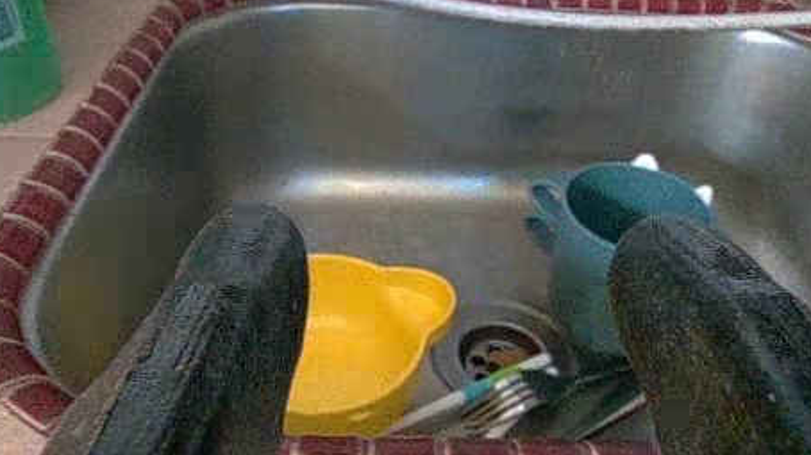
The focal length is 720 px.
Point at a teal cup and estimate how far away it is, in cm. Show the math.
Pixel: (588, 209)
Edges: (550, 309), (647, 166)
Apparent size = √((647 − 550)² + (309 − 166)²) = 173 px
Real size ≈ 10.0 cm
Distance from the camera = focal length × real size ÷ apparent size = 720 × 10.0 ÷ 173 = 41.6 cm
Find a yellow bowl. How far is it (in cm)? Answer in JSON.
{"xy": [377, 316], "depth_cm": 37.6}
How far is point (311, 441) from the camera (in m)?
0.186
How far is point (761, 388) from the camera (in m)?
0.067
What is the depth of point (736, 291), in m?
0.080
